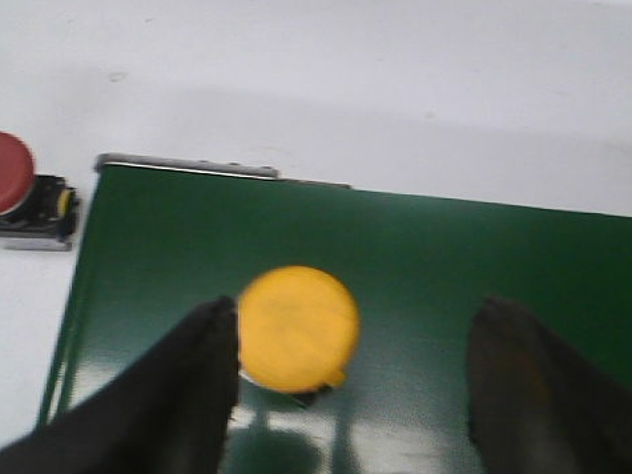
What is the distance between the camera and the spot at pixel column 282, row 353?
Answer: That's 22.2 cm.
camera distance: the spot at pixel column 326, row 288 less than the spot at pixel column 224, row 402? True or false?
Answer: False
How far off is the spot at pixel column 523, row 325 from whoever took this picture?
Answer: It's 10.3 cm away.
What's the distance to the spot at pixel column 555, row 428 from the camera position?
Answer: Roughly 8.6 cm from the viewpoint.
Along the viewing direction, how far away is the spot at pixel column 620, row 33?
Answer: It's 39.2 cm away.
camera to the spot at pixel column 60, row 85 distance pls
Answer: The spot at pixel column 60, row 85 sits about 36.7 cm away.
